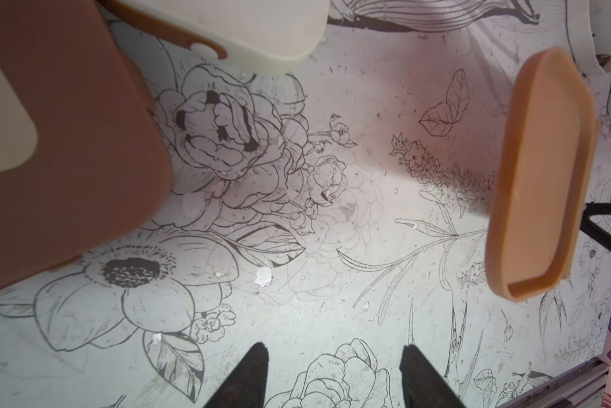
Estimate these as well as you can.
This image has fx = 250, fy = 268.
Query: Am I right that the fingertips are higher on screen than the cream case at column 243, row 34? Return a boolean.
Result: False
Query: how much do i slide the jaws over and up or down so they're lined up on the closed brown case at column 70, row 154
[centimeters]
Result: left: 9.8, then up: 6.7
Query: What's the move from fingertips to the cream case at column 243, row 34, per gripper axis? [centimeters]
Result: left: 4.3, then up: 10.7, then forward: 7.5
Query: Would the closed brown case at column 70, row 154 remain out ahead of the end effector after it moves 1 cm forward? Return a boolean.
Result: True
